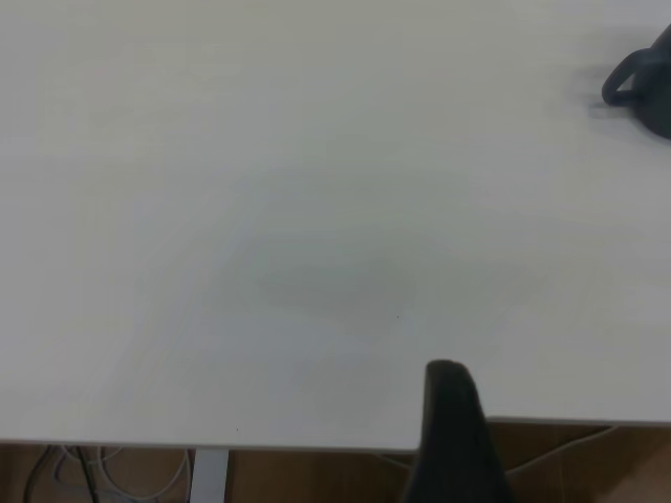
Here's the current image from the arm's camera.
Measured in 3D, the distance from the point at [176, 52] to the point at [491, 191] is 313 millimeters.
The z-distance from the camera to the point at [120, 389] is 470 millimeters.
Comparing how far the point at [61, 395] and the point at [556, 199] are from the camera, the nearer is the point at [61, 395].
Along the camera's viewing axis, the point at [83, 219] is 525 millimeters out.
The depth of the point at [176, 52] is 597 millimeters.
